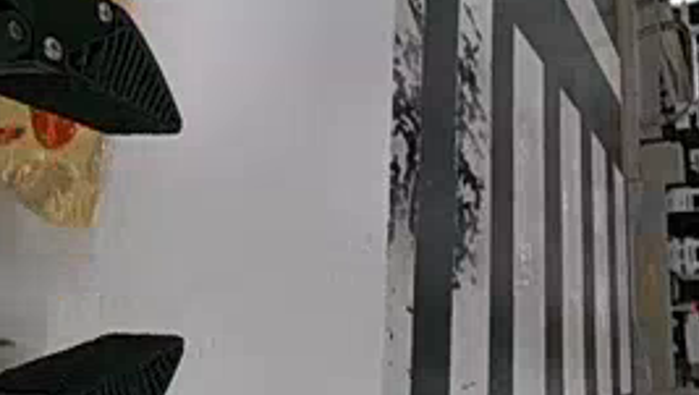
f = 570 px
In the actual world, the yellow bag near column 61, row 166 is how far from the surface at column 3, row 213 (m)? Answer: The vector from the yellow bag near column 61, row 166 to the surface at column 3, row 213 has a length of 0.05 m.
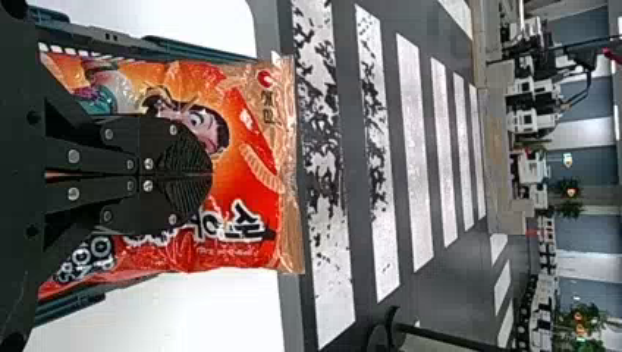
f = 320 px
In the actual world, the surface at column 345, row 65 is how far from the surface at column 423, row 188 (m)? Answer: The vector from the surface at column 345, row 65 to the surface at column 423, row 188 has a length of 1.65 m.
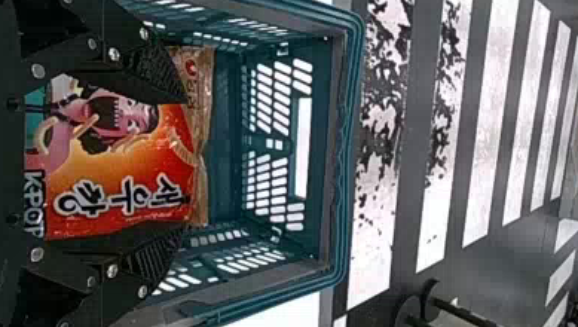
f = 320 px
In the actual world, the orange-red snack bag near column 128, row 156 is how far from the surface at column 299, row 30 (m)? Answer: The vector from the orange-red snack bag near column 128, row 156 to the surface at column 299, row 30 has a length of 0.16 m.
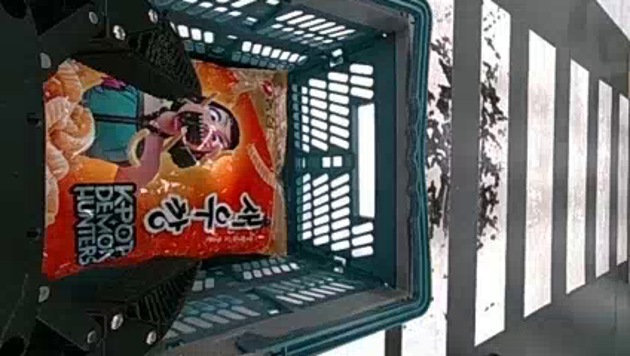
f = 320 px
In the actual world, the crate near column 421, row 178 is how far from the snack bag near column 179, row 171 (m)? Answer: The vector from the crate near column 421, row 178 to the snack bag near column 179, row 171 has a length of 0.17 m.
